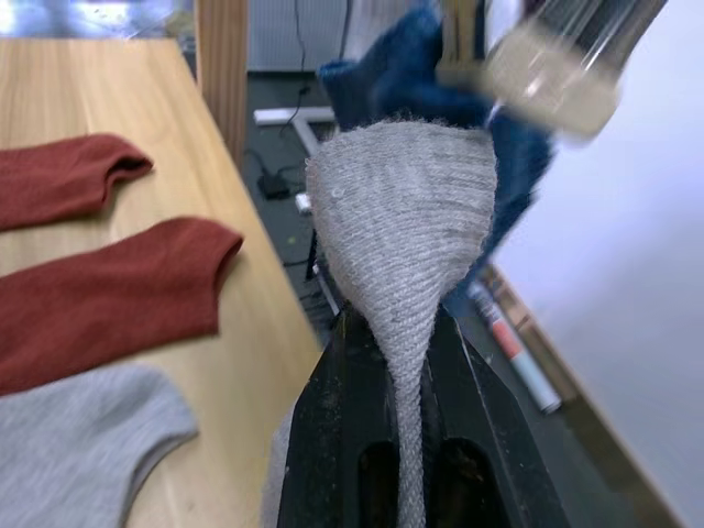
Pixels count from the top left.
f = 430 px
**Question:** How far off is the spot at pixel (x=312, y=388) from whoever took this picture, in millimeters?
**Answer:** Roughly 65 millimeters from the viewpoint.

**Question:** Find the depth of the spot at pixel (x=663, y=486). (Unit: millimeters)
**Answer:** It's 832 millimeters away.

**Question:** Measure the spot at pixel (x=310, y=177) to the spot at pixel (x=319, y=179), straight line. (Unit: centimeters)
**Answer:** I'd say 0.4 centimeters.

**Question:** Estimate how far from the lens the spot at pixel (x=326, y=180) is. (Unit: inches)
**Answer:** I'd estimate 3.2 inches.

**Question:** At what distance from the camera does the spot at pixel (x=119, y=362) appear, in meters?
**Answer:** Roughly 0.241 meters.

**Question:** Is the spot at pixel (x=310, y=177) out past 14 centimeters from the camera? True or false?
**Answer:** false

